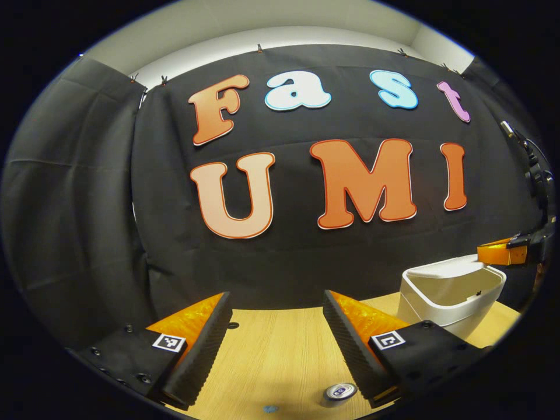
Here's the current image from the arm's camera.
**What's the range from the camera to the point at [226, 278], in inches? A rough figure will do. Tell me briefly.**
The camera is 24 inches from the point at [226, 278].

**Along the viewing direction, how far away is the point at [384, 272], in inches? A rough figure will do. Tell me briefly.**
It's about 21 inches away.

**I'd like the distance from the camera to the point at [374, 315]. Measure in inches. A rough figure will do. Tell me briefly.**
It's about 4 inches away.

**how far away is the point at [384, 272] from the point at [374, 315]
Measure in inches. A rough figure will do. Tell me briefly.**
Approximately 22 inches.

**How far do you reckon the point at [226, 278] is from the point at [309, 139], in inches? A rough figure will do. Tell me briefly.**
It comes to 24 inches.

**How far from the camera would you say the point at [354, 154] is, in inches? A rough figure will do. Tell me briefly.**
The depth is 20 inches.

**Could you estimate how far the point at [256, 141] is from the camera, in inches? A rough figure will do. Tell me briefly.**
22 inches, roughly.

